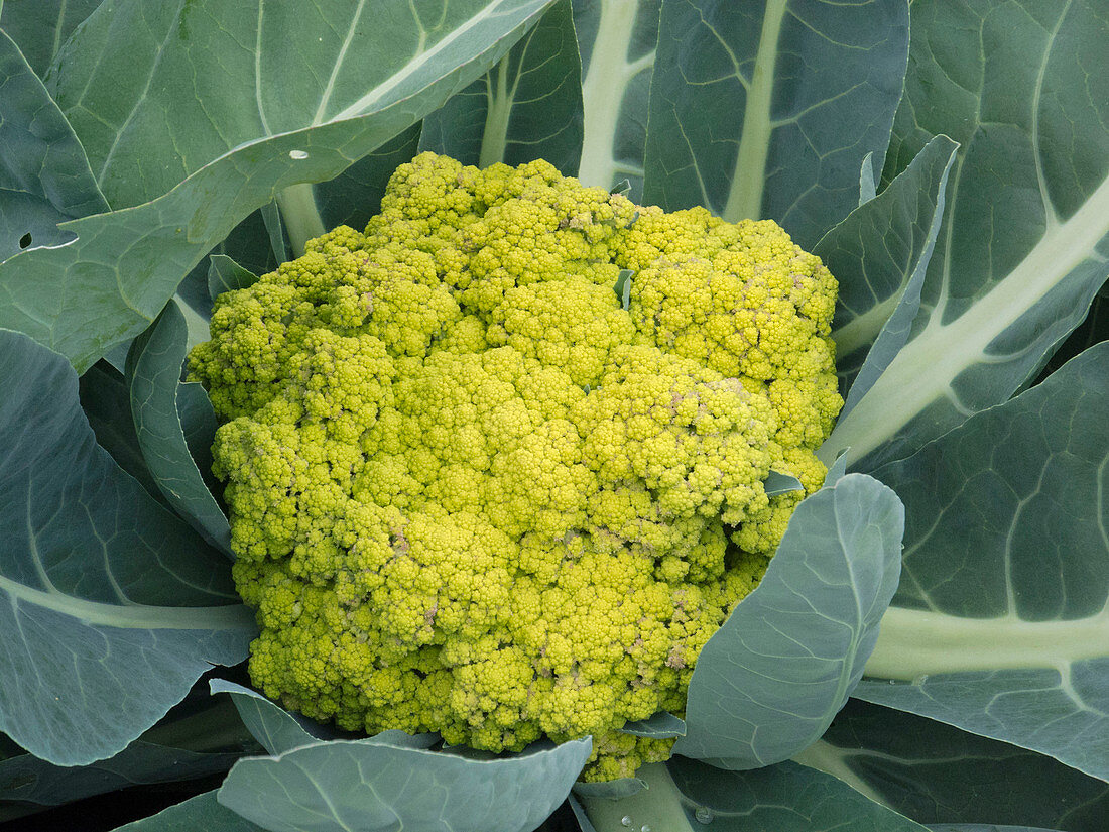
**the green cauliflower broader than 10 cm
(yes/no)**
Yes.

**From where this photo was taken, how far away is the green cauliflower? A rough figure will do.**
40 cm.

**how far away is the green leaf at (798, 631) from the camera in this shot
A rough figure will do.**
35 cm.

